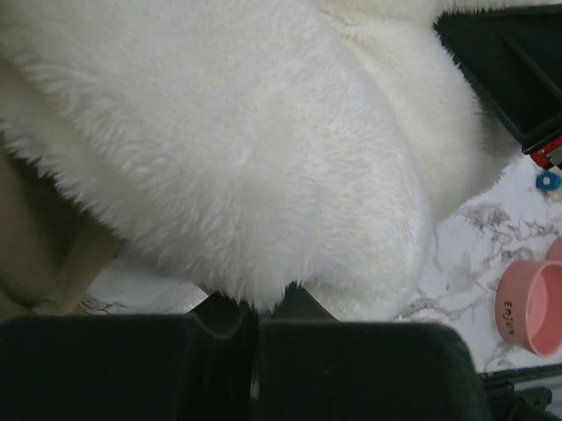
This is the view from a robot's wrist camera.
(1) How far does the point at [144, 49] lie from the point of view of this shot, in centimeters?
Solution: The point at [144, 49] sits 8 centimeters from the camera.
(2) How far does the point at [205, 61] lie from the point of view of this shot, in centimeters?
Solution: The point at [205, 61] sits 9 centimeters from the camera.
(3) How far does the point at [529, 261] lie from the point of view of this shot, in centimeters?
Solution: The point at [529, 261] sits 46 centimeters from the camera.
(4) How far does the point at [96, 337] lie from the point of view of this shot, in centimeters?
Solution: The point at [96, 337] sits 3 centimeters from the camera.
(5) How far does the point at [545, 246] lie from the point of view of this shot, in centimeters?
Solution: The point at [545, 246] sits 52 centimeters from the camera.
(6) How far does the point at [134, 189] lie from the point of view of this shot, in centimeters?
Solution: The point at [134, 189] sits 8 centimeters from the camera.
